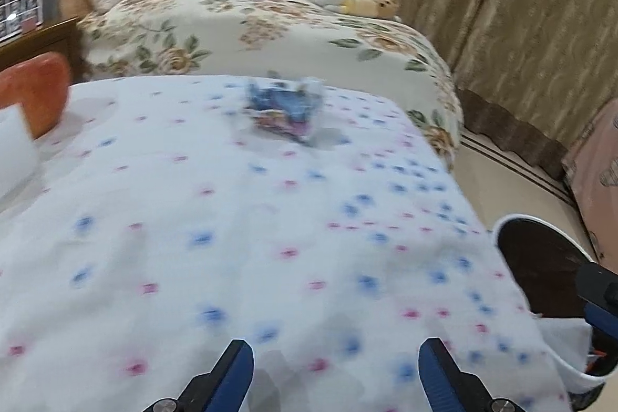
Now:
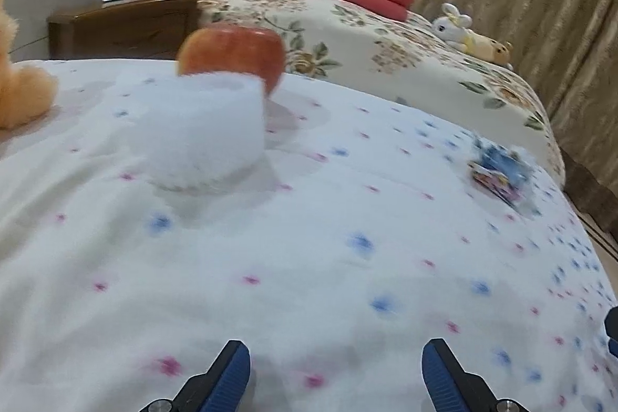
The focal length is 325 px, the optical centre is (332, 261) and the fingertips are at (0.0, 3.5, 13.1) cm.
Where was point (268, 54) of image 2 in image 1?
[40, 80]
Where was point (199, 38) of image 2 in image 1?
out of view
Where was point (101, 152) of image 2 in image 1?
out of view
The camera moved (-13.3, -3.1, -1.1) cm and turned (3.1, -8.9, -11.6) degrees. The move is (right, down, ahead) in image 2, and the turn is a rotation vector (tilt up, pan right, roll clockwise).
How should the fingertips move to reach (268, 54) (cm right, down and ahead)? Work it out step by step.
Same point in image 1: (40, 80)
Lens distortion: too large to triangulate
Estimated depth ≈ 20.3 cm
Right of the camera ≈ -4.8 cm
Down from the camera ≈ -15.4 cm
Offset = (right, down, depth) - fingertips = (-4.8, -15.4, 20.3) - (0.0, 3.5, 13.1) = (-4.8, -18.9, 7.2) cm
Would closing now pinch that exact spot? no
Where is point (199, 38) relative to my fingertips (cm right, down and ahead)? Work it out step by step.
Same point in image 1: out of view, so can't triangulate
Estimated depth ≈ 18.3 cm
Right of the camera ≈ -9.8 cm
Down from the camera ≈ -16.4 cm
Offset = (right, down, depth) - fingertips = (-9.8, -16.4, 18.3) - (0.0, 3.5, 13.1) = (-9.8, -19.9, 5.2) cm
Would closing now pinch that exact spot? no
